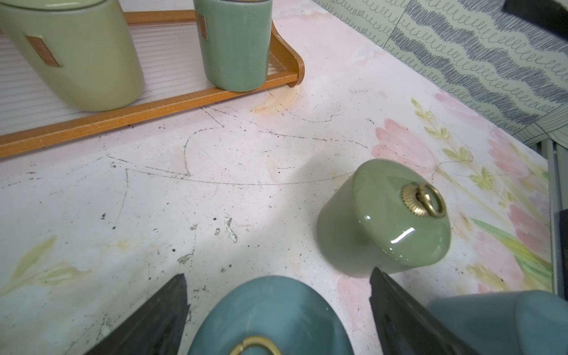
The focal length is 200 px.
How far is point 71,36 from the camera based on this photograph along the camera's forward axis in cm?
14.4

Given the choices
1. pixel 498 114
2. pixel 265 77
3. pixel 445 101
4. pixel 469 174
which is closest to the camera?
pixel 265 77

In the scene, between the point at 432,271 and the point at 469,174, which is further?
the point at 469,174

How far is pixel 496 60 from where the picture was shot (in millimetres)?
413

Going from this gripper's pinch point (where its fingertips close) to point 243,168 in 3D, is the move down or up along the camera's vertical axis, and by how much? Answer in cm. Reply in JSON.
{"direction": "up", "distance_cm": 5.5}

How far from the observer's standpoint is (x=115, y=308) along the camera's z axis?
0.138 m

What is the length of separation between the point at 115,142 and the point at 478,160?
1.650 ft

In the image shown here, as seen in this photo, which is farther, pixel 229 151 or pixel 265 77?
pixel 265 77

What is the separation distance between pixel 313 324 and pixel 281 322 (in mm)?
15

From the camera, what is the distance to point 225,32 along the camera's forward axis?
189 mm

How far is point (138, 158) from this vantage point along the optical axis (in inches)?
7.74

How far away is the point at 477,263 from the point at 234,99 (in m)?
0.342

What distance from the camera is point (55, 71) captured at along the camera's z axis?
15.6 centimetres

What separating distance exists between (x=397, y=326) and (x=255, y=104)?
25.5 cm

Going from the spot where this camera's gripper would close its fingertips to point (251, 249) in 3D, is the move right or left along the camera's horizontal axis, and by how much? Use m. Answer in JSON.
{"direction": "left", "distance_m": 0.025}

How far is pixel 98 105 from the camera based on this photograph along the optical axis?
7.39 inches

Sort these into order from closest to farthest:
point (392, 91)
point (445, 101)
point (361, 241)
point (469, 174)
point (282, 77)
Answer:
1. point (361, 241)
2. point (282, 77)
3. point (469, 174)
4. point (392, 91)
5. point (445, 101)

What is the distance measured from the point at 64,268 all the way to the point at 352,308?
224 mm

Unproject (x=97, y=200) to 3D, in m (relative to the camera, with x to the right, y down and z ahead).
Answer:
(-0.155, 0.022, 0.170)

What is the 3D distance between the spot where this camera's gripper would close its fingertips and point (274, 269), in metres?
0.084

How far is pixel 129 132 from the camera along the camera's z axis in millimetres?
208

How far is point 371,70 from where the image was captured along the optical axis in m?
0.397

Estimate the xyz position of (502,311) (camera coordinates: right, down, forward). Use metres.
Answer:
(0.144, 0.085, 0.129)

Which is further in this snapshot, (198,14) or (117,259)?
(198,14)

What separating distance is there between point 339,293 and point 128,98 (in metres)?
0.268

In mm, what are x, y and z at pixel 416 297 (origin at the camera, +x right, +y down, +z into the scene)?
(130, 111, 189)

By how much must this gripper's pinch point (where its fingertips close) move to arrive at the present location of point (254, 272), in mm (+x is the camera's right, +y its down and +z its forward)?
(-22, 29, 73)
